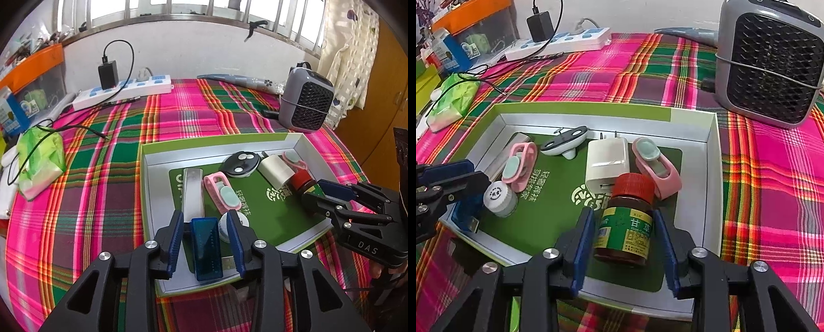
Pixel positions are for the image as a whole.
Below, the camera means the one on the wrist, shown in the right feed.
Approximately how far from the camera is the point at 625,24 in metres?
0.487

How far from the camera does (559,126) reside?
0.211 metres

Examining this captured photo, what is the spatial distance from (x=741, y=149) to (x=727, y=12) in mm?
128

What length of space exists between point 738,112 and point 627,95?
0.130 metres

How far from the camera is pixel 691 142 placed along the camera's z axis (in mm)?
178

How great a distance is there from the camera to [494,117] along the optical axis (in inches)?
8.35

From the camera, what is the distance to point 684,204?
0.477 ft

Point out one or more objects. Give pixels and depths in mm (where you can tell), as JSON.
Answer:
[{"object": "small white jar", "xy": [501, 200], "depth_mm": 145}, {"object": "white charger", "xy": [607, 164], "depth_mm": 151}, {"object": "brown medicine bottle", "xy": [625, 225], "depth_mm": 109}, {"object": "shallow box", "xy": [712, 171]}]

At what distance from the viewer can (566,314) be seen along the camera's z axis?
0.108 m

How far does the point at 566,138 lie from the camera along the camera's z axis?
0.558 feet

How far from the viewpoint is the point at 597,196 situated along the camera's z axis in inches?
6.24

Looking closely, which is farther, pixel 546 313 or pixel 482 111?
pixel 482 111

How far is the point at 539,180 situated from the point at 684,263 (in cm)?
14.4

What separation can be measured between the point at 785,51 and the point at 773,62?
16 mm

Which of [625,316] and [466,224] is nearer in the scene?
[625,316]

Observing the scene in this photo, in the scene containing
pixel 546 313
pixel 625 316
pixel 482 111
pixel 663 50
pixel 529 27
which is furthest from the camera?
pixel 529 27

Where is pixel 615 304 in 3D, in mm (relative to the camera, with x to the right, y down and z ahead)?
(-3, 66, 83)

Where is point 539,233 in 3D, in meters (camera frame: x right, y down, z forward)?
(-0.062, 0.051, 0.145)
